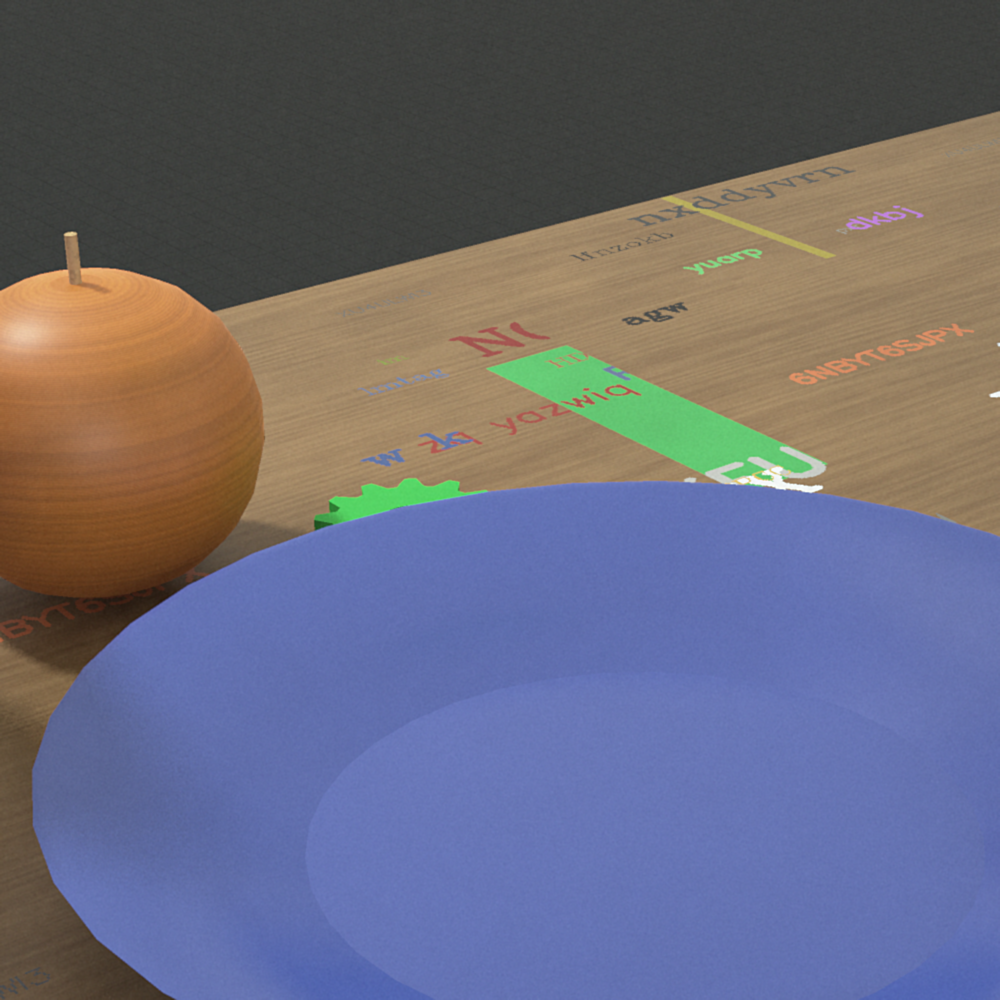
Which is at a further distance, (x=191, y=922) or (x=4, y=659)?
(x=4, y=659)

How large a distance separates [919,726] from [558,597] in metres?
0.076

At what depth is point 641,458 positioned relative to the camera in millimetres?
564

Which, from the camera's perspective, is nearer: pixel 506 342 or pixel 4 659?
pixel 4 659

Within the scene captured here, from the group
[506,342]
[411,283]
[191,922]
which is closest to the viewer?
[191,922]

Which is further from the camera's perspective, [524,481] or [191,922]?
[524,481]

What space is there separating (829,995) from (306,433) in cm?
25.2

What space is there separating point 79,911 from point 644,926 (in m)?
0.089

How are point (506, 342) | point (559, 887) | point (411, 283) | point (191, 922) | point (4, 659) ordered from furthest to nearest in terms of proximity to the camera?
point (411, 283) → point (506, 342) → point (4, 659) → point (559, 887) → point (191, 922)

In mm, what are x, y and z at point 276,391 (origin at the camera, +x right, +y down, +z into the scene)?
(-55, -27, 608)

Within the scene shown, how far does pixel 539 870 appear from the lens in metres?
0.402

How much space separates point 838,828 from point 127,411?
15.9 centimetres

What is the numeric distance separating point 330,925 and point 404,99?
2866mm

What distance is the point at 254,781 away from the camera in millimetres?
421

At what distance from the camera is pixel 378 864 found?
1.328ft

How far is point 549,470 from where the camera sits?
559 mm

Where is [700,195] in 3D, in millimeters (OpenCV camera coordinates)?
(61, -92, 744)

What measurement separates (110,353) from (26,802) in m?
0.091

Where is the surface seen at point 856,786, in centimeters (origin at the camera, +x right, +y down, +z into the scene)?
(6.1, 4.9, 42.3)

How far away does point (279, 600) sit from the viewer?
1.507 feet

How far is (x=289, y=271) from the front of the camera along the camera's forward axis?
258.1 centimetres

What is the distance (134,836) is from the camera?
390 millimetres

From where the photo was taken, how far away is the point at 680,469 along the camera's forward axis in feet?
1.830
